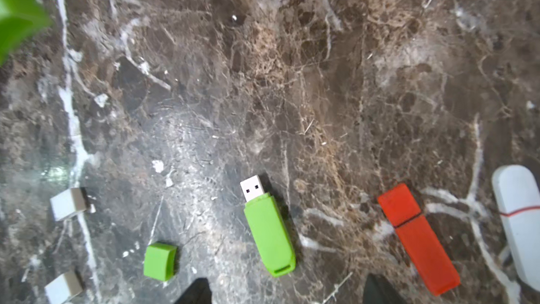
If you cropped inward from the right edge of this photo, which would be cut off first, the red drive at pixel [430, 259] or the green usb drive at pixel [269, 231]?
Answer:
the red drive
Would a hand coming straight in from the left edge of the frame pass the red drive at pixel [430, 259]'s horizontal position before reaching the green usb drive at pixel [269, 231]'s?
Answer:
no
